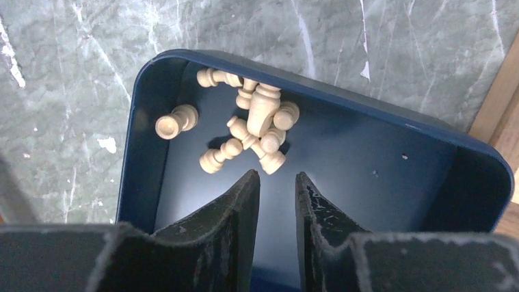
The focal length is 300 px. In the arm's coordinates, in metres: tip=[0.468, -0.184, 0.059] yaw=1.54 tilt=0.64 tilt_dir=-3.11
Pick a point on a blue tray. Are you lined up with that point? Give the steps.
Blue tray: pixel (411, 176)
Going straight down, the gripper lands at: (282, 154)
Gap right in the picture ≈ 0.087 m
Gap up in the picture ≈ -0.016 m
Picture right, in the arm's axes = (cos(yaw), sin(yaw)) = (cos(1.54), sin(1.54)) = (0.031, 1.000)
Picture up, in the arm's axes = (-sin(yaw), cos(yaw)) = (-1.000, 0.031)
Move = gap right × picture right + gap up × picture up = 0.087 × (0.031, 1.000) + (-0.016) × (-1.000, 0.031) = (0.019, 0.087) m
New position = tip + move = (0.468, -0.184) + (0.019, 0.087) = (0.487, -0.097) m
Distance to move = √(0.019² + 0.087²) = 0.089 m
Lined up (within 0.02 m)? 0.089 ≥ 0.02, so no
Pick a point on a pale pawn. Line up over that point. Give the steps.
Pale pawn: pixel (212, 159)
Going straight down, the gripper lands at: (282, 154)
Gap right in the picture ≈ -0.044 m
Gap up in the picture ≈ -0.004 m
Picture right, in the arm's axes = (cos(yaw), sin(yaw)) = (cos(1.54), sin(1.54)) = (0.031, 1.000)
Picture up, in the arm's axes = (-sin(yaw), cos(yaw)) = (-1.000, 0.031)
Move = gap right × picture right + gap up × picture up = -0.044 × (0.031, 1.000) + (-0.004) × (-1.000, 0.031) = (0.003, -0.044) m
New position = tip + move = (0.468, -0.184) + (0.003, -0.044) = (0.471, -0.228) m
Distance to move = √(0.003² + (-0.044)²) = 0.044 m
Lined up to begin with (within 0.02 m)? 0.044 ≥ 0.02, so no
